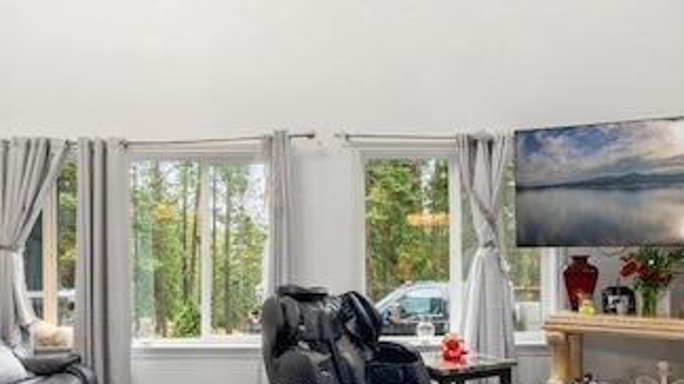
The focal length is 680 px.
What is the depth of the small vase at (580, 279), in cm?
472.7
